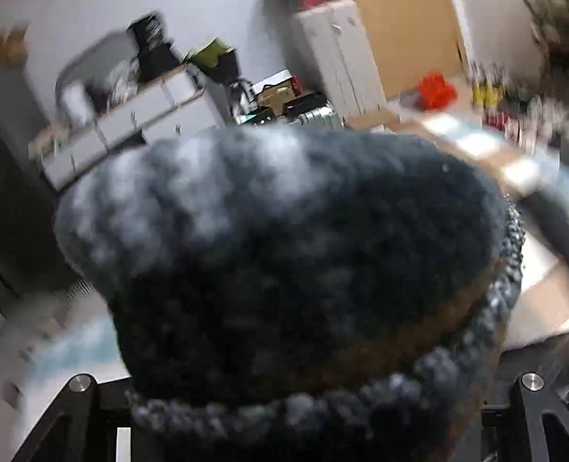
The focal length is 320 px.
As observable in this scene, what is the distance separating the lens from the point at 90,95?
1.147 meters

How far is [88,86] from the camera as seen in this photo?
1.131 m

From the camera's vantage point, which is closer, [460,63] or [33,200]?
[33,200]

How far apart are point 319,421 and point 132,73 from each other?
1.545 meters

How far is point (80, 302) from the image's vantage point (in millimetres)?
1473

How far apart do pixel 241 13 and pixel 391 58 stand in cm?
92.1

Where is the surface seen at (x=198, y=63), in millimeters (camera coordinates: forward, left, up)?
(1278, 403, 756)

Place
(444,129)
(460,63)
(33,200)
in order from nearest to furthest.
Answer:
1. (444,129)
2. (33,200)
3. (460,63)

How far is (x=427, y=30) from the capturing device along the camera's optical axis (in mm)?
1564

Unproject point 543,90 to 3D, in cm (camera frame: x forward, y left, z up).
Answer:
(107.8, -126.7, 69.1)

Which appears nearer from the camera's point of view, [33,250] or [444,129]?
[444,129]

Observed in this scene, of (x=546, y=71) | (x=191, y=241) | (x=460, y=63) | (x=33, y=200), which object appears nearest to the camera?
(x=191, y=241)

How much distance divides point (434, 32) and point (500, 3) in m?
0.506

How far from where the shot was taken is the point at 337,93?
1324 mm

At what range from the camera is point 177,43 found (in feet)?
4.641

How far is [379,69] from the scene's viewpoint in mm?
1672

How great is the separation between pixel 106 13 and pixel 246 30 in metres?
0.796

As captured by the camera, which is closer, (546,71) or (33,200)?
(546,71)

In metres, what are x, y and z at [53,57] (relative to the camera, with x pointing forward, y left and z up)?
(1.258, 1.332, 0.954)

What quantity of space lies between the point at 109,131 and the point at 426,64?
1837mm

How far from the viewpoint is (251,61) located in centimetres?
154.9

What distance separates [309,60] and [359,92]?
0.286 metres

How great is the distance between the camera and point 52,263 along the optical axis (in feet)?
4.880
